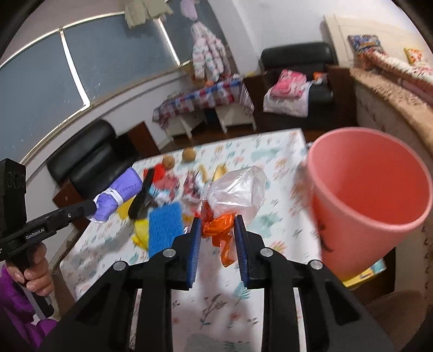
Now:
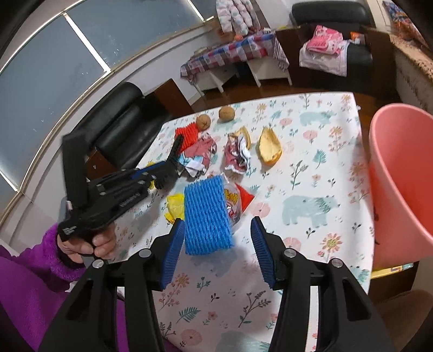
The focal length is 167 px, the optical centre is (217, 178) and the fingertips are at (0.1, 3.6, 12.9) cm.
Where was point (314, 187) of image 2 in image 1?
[259, 208]
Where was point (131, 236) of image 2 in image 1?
[100, 258]
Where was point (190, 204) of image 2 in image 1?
[154, 226]
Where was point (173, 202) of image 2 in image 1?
[140, 226]
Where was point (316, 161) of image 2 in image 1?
[261, 188]
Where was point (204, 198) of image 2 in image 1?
[165, 221]
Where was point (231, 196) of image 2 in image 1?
[187, 219]
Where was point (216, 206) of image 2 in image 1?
[175, 226]
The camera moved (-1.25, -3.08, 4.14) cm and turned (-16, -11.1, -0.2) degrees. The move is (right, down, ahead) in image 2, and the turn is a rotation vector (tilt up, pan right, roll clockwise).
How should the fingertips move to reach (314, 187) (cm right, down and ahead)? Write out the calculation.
In image 1: (259, 208)
Lens distortion: significant, but it mostly cancels in the depth
With the camera's turn undone = (259, 208) rotated by (16, 11.1, 0.2) degrees = (295, 162)
Shift in y = 162 - 187 = -25 px
Pixels from centre = 162 - 178 = -16 px
Depth = (focal length × move down - pixels from centre × move ahead) / shift = (167 × (-3.08) - (-16) × 4.14) / (-25) = (-514.36 - (-66.24)) / (-25) = -448.12 / (-25) = 17.9 cm
Right of the camera ≈ 11.8 cm
Down from the camera ≈ 1.0 cm
From the fingertips = (right, down, depth) - fingertips = (11.8, 1.0, 17.9) - (0.1, 3.6, 12.9) = (11.7, -2.6, 5.0) cm
Between the fingers? no
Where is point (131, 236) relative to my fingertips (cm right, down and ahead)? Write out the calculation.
In image 1: (100, 258)
Lens distortion: too large to triangulate
Depth by eye ≈ 27.0 cm
Right of the camera ≈ -16.1 cm
Down from the camera ≈ 10.9 cm
From the fingertips = (right, down, depth) - fingertips = (-16.1, 10.9, 27.0) - (0.1, 3.6, 12.9) = (-16.2, 7.3, 14.1) cm
Between the fingers? no
